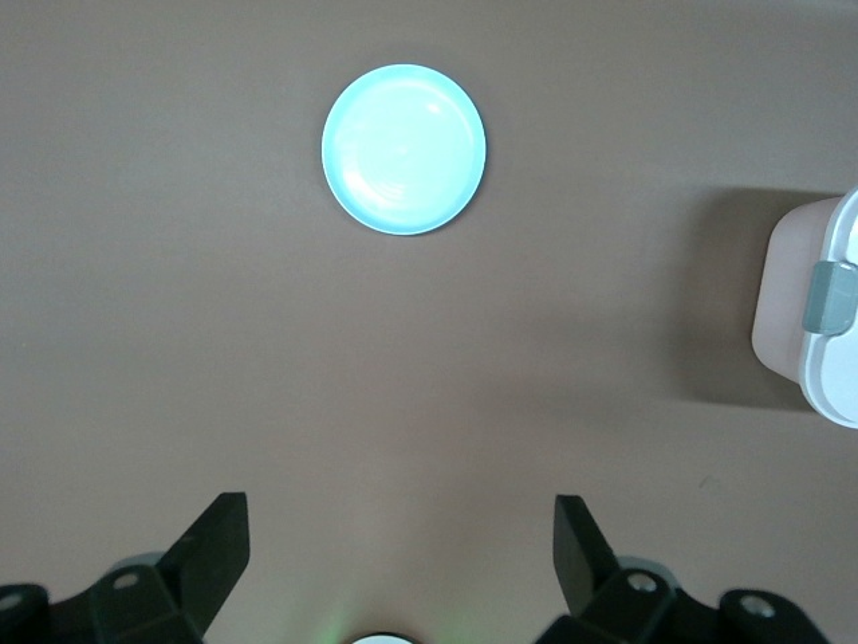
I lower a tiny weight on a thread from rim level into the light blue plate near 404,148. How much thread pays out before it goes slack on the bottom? 0.009 m.
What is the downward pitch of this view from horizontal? 81 deg.
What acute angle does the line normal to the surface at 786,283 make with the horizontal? 9 deg.
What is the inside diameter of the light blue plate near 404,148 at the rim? 0.169 m.
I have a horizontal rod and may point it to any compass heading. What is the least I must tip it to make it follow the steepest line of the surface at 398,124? 1 deg.
